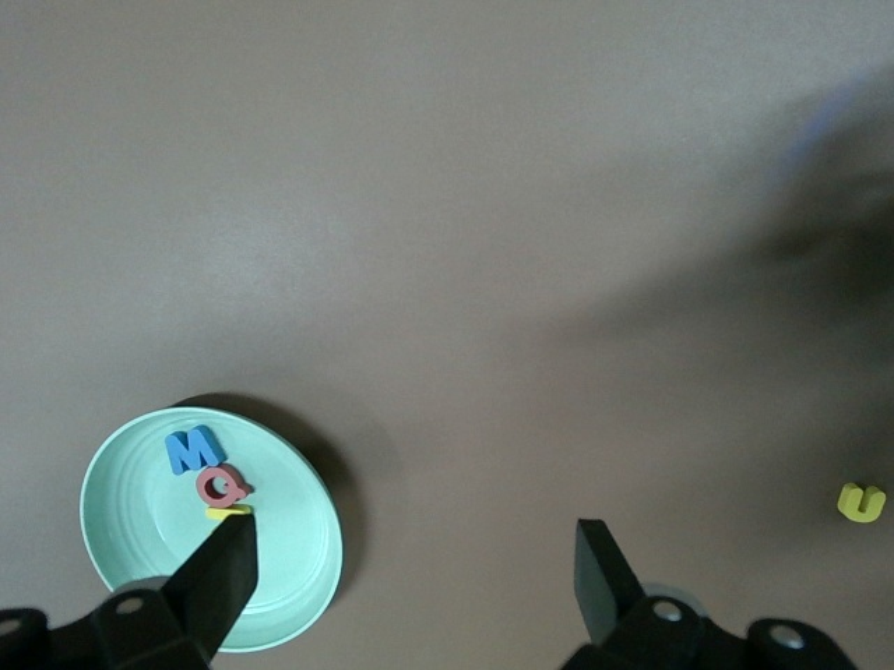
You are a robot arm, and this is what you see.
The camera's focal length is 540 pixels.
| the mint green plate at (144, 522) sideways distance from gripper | left by 229 mm |
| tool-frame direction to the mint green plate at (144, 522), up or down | down |
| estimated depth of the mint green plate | 417 mm |
